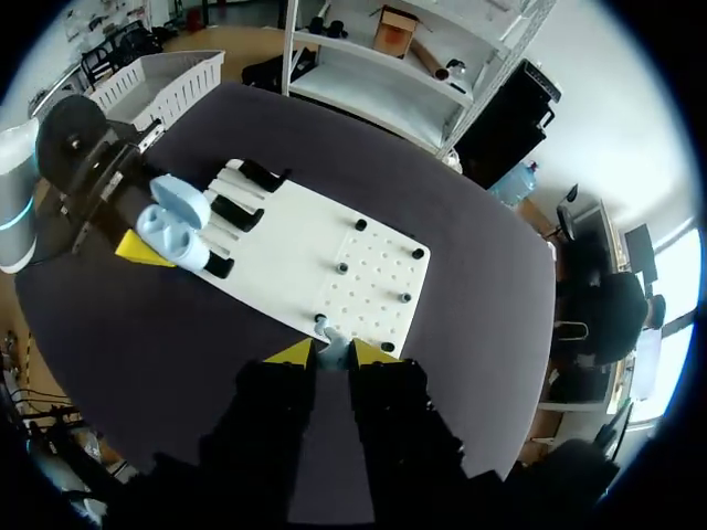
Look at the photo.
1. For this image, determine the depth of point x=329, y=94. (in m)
Close to 1.256 meters.
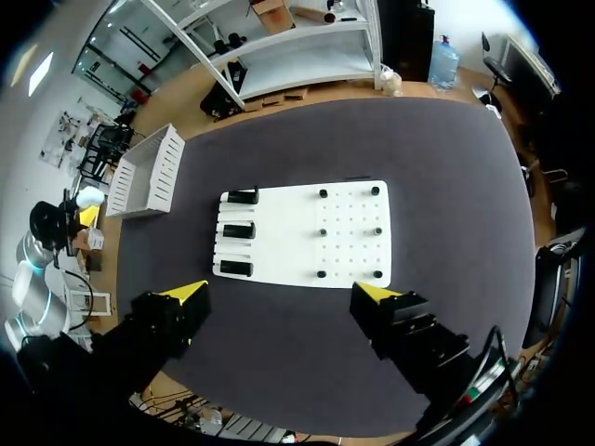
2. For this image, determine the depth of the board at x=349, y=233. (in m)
Close to 0.275 meters.
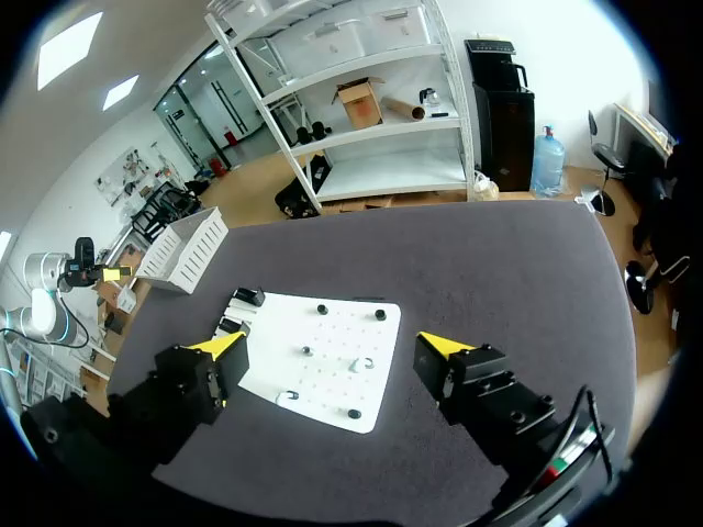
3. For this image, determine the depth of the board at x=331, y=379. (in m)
Close to 0.243 meters.
